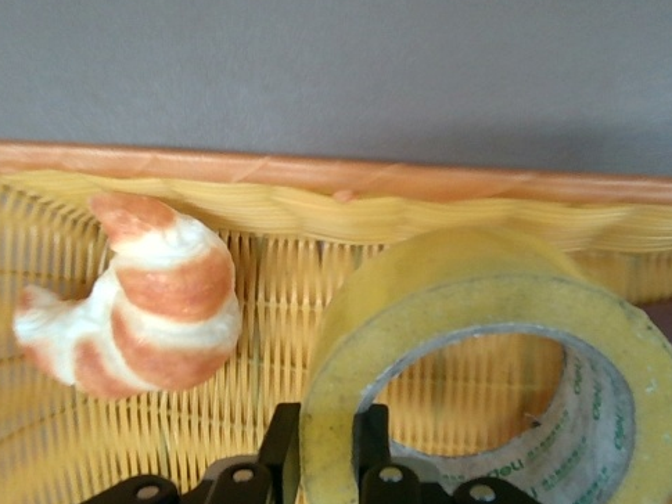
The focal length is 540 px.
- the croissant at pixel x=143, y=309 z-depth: 21.6 centimeters
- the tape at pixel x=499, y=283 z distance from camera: 13.1 centimeters
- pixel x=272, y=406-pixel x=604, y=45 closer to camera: pixel x=604, y=45
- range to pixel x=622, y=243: 23.0 centimeters
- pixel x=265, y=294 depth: 26.6 centimeters
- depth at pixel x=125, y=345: 22.2 centimeters
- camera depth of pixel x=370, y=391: 14.3 centimeters
